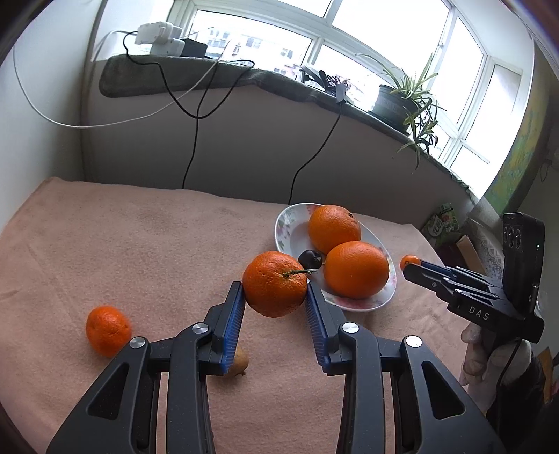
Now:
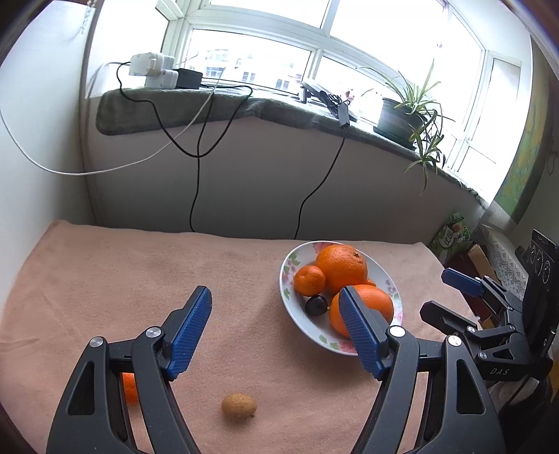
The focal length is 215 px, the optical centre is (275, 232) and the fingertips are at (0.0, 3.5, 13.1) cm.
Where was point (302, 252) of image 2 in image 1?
[296, 211]
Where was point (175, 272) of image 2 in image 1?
[168, 222]
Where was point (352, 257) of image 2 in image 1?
[347, 216]
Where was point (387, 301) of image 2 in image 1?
[383, 260]
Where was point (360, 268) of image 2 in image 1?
[354, 227]
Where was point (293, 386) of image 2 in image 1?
[287, 343]
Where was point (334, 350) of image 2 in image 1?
[331, 303]
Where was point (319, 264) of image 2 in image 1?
[314, 221]
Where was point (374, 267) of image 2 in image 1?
[367, 233]
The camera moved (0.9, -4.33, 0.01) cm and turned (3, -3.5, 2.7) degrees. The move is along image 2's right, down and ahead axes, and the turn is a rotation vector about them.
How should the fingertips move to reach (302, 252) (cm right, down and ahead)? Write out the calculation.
In image 1: (296, 211)
Lens distortion: small
Corrected for the turn = (296, 211) rotated by (-3, 3.5, -2.7) degrees = (308, 221)
Parallax in y = 221 - 252 = -31 px
Pixels from centre = 221 - 232 = -11 px
Depth = (focal length * move down - pixels from centre * move ahead) / parallax = (215 * (-4.33) - (-11) * 0.01) / (-31) = (-930.95 - (-0.11)) / (-31) = -930.84 / (-31) = 30.0 cm
Right of the camera = (x - centre x) * depth / focal length = (302 - 275) * 30.0 / 215 = 3.8 cm
Down from the camera = (y - centre y) * depth / focal length = (252 - 232) * 30.0 / 215 = 2.8 cm
Offset = (right, down, depth) - fingertips = (3.8, 2.8, 30.0) - (0.0, 3.5, 13.1) = (3.8, -0.7, 16.9) cm
Is that point where the fingertips would close? no
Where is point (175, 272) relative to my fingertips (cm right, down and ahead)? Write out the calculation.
In image 1: (168, 222)
Lens distortion: too large to triangulate
Depth by eye ≈ 24.9 cm
Right of the camera ≈ -12.6 cm
Down from the camera ≈ 5.0 cm
Offset = (right, down, depth) - fingertips = (-12.6, 5.0, 24.9) - (0.0, 3.5, 13.1) = (-12.6, 1.5, 11.8) cm
Is that point where the fingertips would close? no
